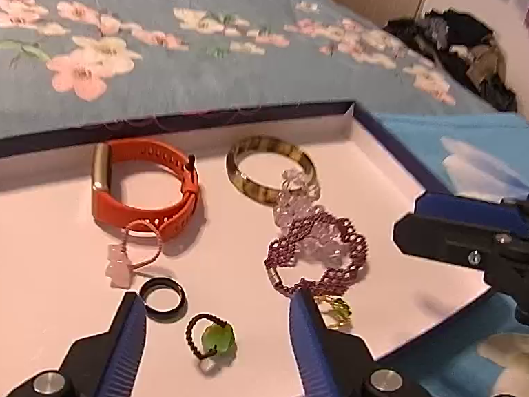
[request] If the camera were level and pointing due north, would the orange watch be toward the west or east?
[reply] west
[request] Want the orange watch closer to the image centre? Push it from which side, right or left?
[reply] left
